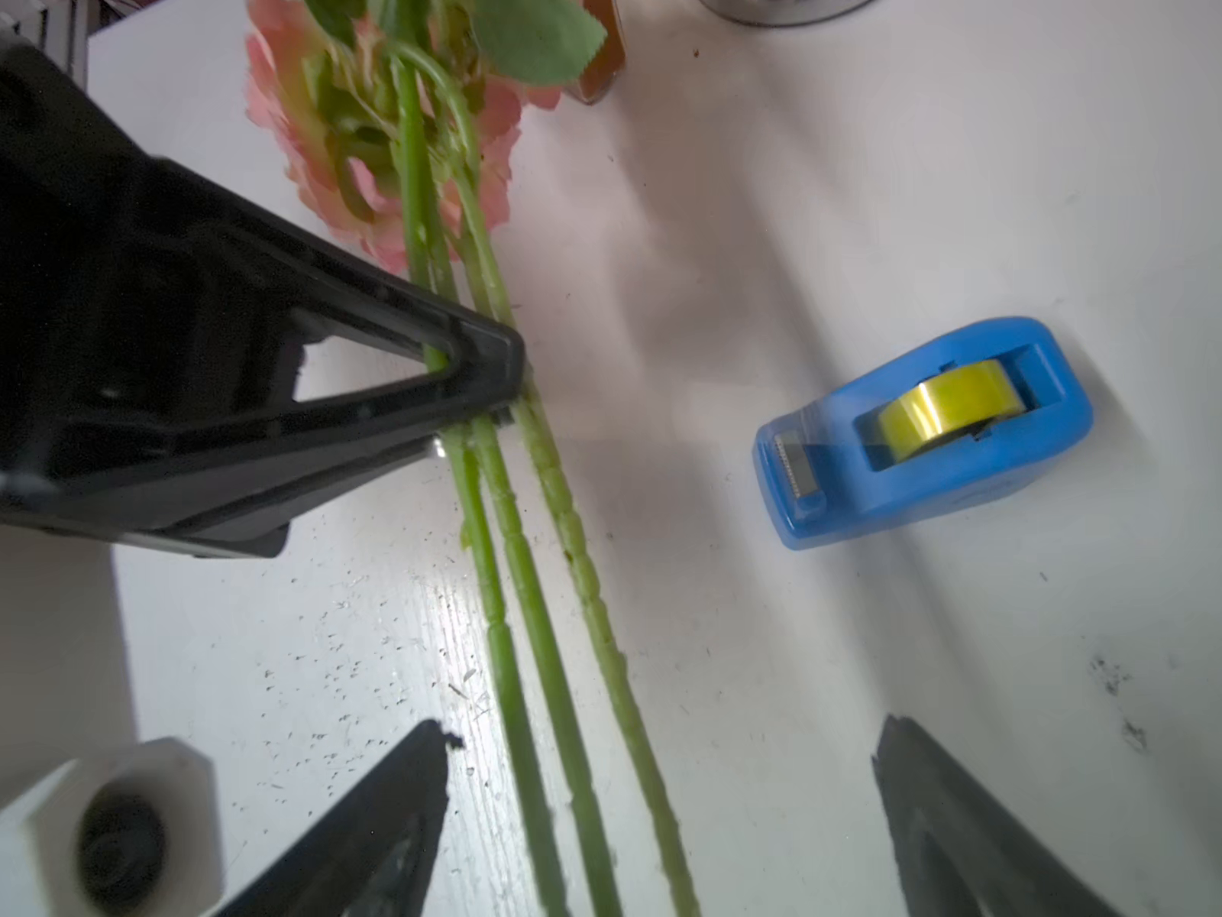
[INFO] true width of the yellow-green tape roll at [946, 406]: 0.02 metres.
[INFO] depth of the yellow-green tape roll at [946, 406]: 0.18 metres.
